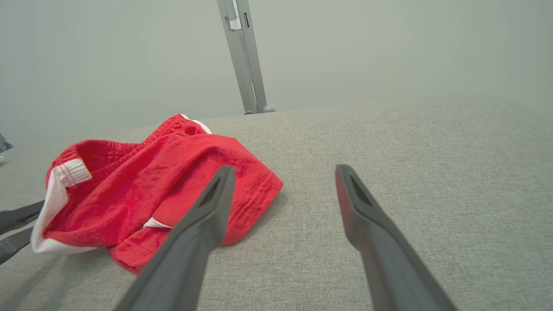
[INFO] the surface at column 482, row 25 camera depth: 55.2 centimeters
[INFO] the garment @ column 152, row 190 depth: 22.5 centimeters
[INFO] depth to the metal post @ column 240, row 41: 60.1 centimeters
